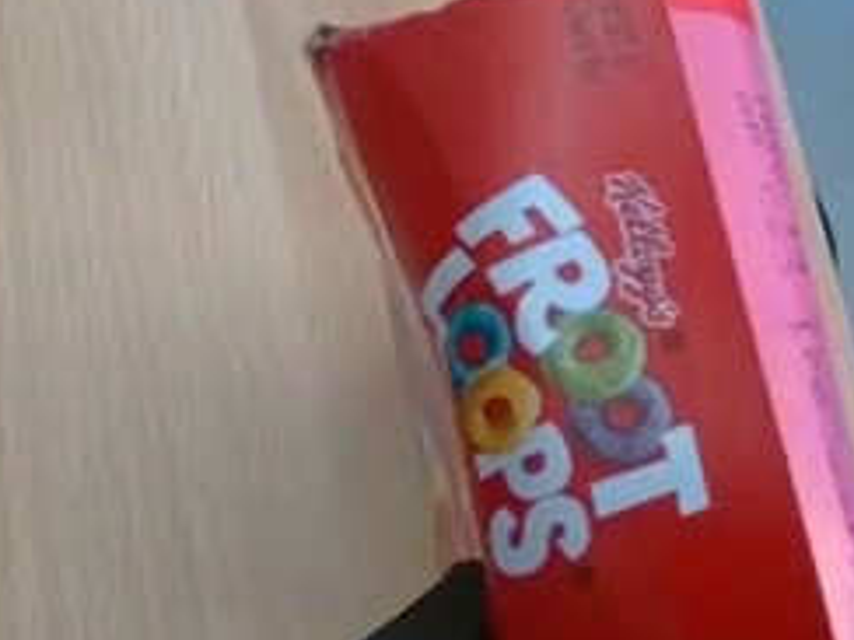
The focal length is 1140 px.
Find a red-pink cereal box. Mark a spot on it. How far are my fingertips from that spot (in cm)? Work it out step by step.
Where the fingertips would meet: at (696, 608), depth ≈ 10.9 cm
Red-pink cereal box: at (635, 554), depth ≈ 8.5 cm
Forward = object depth − fingertip depth = 8.5 − 10.9 = -2.4 cm
Right of the fingertips ≈ -0.7 cm
Down from the fingertips ≈ -0.8 cm
Total distance = √(forward² + right² + down²) = √((-2.4)² + (-0.7)² + (-0.8)²) = 2.6 cm
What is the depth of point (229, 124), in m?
0.21
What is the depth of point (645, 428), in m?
0.09
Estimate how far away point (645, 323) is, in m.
0.09
